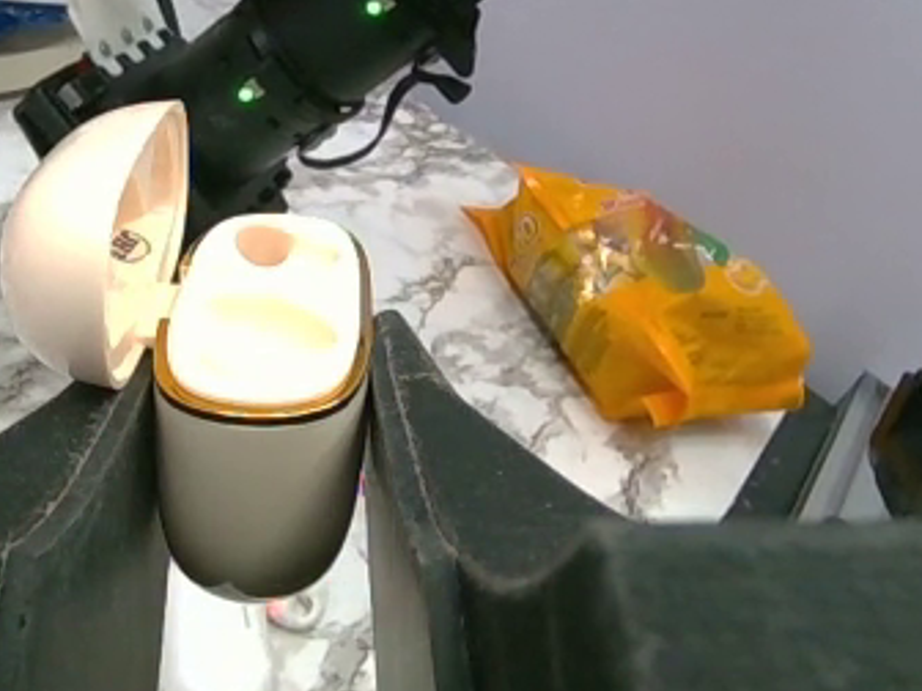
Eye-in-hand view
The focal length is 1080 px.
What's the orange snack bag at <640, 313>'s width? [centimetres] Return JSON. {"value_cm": 11.3}
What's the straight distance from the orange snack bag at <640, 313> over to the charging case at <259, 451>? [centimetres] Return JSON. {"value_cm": 52.7}
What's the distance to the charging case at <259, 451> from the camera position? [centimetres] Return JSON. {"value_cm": 9.6}
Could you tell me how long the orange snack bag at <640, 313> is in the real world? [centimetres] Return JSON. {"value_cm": 16.9}
